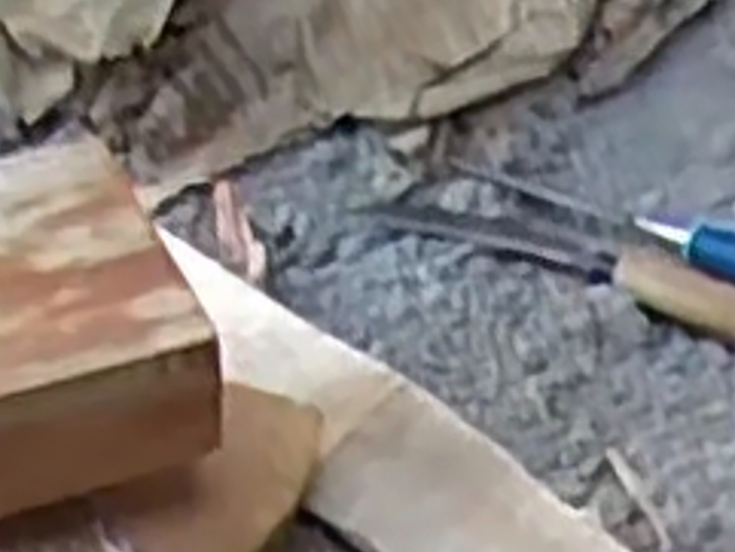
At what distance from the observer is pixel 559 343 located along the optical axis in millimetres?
814

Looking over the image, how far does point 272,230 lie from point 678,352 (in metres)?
0.191

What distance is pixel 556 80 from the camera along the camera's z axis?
0.896 meters

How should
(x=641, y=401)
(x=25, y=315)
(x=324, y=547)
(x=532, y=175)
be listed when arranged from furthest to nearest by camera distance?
(x=532, y=175)
(x=641, y=401)
(x=324, y=547)
(x=25, y=315)

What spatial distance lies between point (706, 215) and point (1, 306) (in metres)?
0.358

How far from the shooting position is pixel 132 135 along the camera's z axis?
2.962 ft

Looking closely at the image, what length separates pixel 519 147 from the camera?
0.889m

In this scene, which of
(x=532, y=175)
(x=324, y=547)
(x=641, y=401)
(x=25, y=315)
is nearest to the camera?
(x=25, y=315)

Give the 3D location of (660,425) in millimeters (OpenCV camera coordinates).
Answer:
(118, 60, 791)

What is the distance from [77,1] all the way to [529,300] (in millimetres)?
245

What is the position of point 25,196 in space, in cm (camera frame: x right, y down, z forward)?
(-11.5, -2.7, 66.6)

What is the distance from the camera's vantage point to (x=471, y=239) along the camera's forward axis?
0.854 metres

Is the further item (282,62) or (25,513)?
(282,62)

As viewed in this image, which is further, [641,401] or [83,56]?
[83,56]

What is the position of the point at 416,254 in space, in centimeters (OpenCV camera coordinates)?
(2.1, -0.9, 85.0)

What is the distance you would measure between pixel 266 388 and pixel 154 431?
0.123 m

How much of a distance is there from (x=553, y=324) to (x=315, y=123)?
0.541ft

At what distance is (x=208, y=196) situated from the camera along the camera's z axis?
880 mm

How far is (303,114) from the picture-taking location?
0.913 metres

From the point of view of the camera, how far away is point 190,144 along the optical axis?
911mm

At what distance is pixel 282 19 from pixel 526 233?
0.155 m

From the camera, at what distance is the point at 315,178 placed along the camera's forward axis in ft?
2.952
